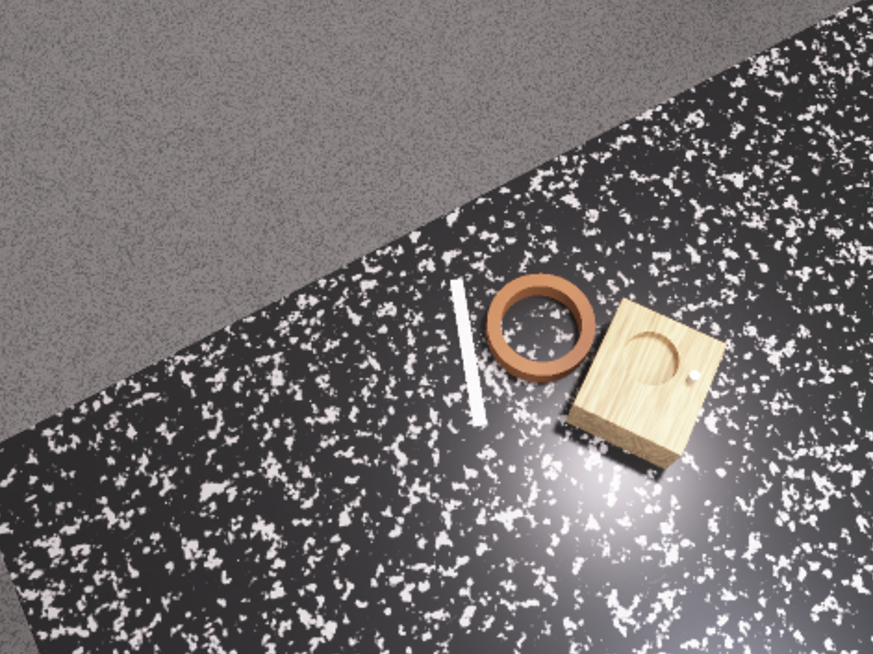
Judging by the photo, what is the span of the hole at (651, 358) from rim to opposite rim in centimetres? 5
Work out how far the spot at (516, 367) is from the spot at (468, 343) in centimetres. 6
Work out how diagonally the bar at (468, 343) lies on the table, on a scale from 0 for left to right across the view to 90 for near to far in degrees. 82
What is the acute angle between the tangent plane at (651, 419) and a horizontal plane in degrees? 0
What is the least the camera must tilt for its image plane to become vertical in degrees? 69
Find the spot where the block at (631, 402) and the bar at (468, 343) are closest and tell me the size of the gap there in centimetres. 7
